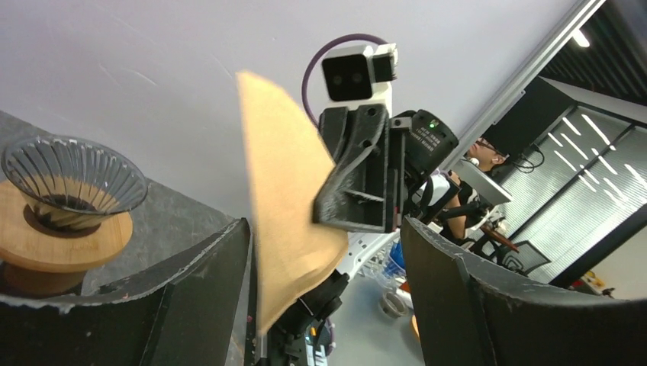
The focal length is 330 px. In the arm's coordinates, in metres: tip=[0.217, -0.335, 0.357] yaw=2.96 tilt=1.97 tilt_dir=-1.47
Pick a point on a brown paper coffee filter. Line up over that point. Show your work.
Brown paper coffee filter: pixel (302, 248)
Spot straight below the gripper: (289, 272)
Error right in the image ≈ 0.001 m
Error up in the image ≈ 0.014 m
Image right, in the arm's axes = (cos(yaw), sin(yaw)) = (cos(2.96), sin(2.96)) = (-0.984, 0.181)
Image up, in the arm's axes = (-sin(yaw), cos(yaw)) = (-0.181, -0.984)
Move = error right × image right + error up × image up = 0.001 × (-0.984, 0.181) + 0.014 × (-0.181, -0.984) = (-0.004, -0.014) m
Goal = tip + move = (0.217, -0.335) + (-0.004, -0.014) = (0.213, -0.349) m
Length of the move = √((-0.004)² + (-0.014)²) = 0.015 m
Lined up before the move (within 0.02 m)? 0.015 < 0.02, so yes
